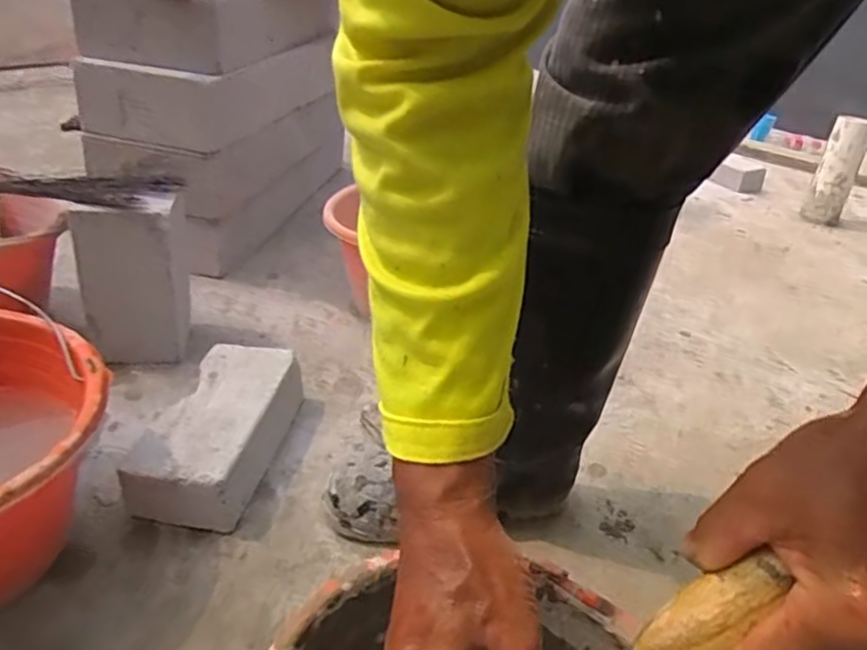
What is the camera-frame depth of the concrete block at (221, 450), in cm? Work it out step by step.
Opposite edges: (260, 347), (162, 523)
True size across the line of sight ≈ 20.5 cm
Size in the image = √((260 − 162)² + (523 − 347)²) = 201 px
Focal length ≈ 630 px
Depth = focal length × true size ÷ size in the image = 630 × 20.5 ÷ 201 = 64.3 cm
